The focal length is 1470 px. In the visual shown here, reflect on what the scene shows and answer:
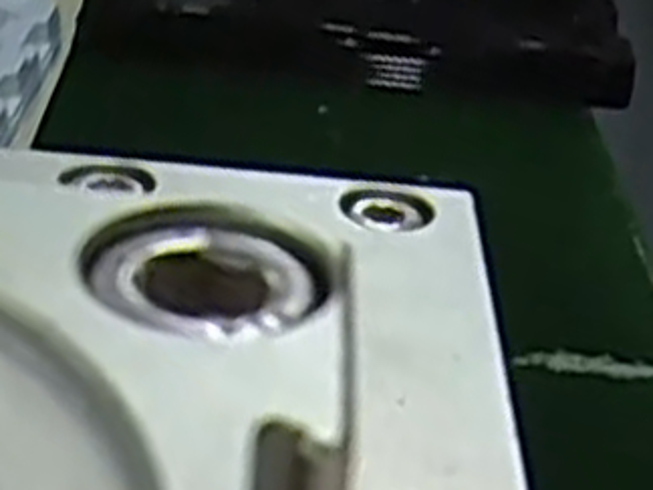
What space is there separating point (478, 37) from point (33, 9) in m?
0.26

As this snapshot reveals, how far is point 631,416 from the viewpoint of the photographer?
1.922 feet

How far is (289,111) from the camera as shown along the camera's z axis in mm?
818

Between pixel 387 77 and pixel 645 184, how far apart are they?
1.146ft

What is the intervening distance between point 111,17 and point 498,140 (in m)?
0.24

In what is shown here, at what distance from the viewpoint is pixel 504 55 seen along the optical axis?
84.2cm

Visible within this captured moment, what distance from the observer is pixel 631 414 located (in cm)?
58.6

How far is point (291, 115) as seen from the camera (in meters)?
0.82

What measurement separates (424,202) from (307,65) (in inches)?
26.87

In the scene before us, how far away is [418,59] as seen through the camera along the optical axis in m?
0.83

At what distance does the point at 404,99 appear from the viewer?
2.695 feet

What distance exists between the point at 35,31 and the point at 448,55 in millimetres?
231

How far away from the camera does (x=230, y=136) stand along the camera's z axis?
823 millimetres

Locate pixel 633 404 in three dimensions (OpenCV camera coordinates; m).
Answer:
(0.122, 0.063, 0.586)

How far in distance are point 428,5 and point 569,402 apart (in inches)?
15.30

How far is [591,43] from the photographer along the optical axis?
84.5 cm

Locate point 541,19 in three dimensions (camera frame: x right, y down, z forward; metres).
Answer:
(0.131, -0.138, 0.897)

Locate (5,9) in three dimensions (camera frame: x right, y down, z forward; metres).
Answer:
(-0.180, -0.132, 0.821)
